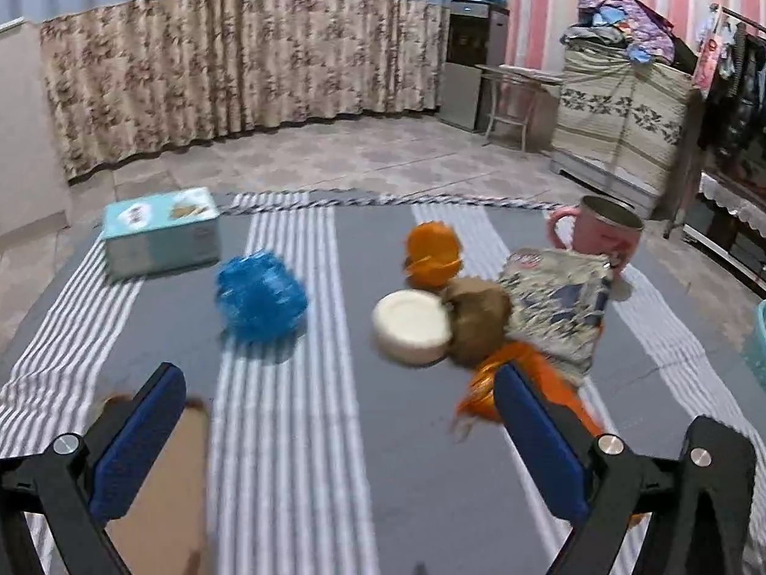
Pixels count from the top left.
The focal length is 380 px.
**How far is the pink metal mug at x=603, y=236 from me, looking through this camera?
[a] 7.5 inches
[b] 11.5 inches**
[b] 11.5 inches

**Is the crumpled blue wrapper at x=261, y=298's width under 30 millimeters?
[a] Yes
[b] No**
[b] No

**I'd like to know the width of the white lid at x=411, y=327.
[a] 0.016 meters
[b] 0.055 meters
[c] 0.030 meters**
[b] 0.055 meters

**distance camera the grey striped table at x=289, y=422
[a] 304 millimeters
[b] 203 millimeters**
[b] 203 millimeters

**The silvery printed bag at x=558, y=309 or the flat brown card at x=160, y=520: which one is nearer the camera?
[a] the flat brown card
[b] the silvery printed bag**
[a] the flat brown card

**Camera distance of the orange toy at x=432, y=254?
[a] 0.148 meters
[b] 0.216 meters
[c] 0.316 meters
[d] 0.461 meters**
[c] 0.316 meters

